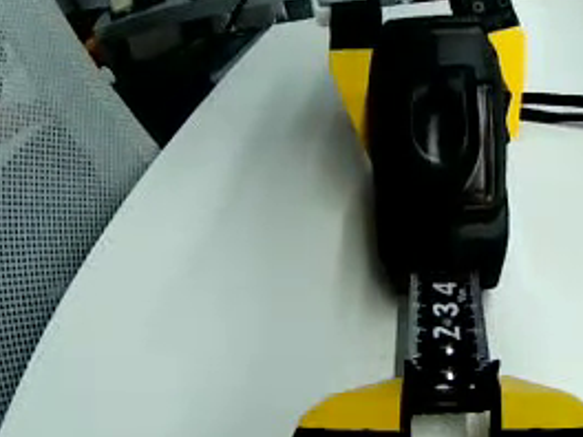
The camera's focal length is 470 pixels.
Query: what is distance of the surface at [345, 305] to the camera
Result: 17.9 cm.
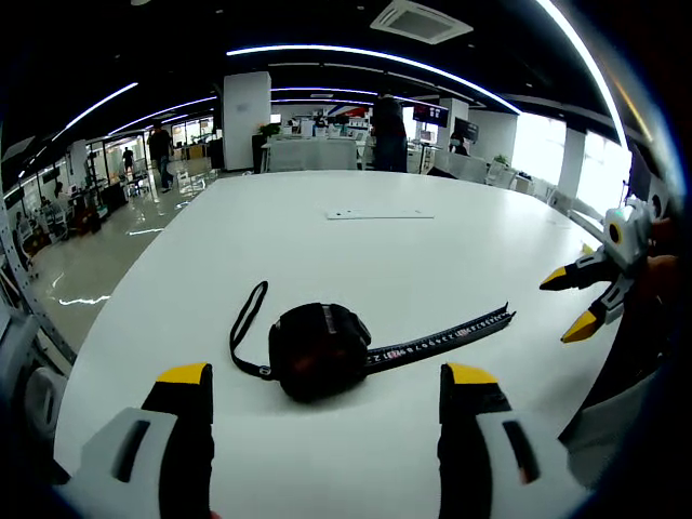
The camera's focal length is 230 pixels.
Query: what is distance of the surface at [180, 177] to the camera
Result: 389.6 cm.
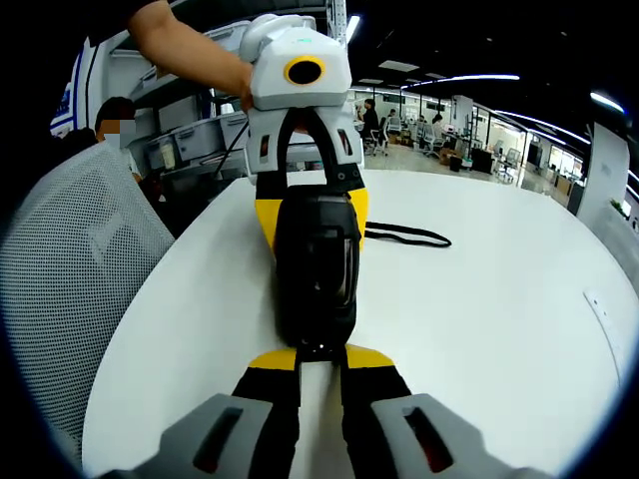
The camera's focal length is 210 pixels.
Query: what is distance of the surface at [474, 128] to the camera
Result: 396.2 cm.
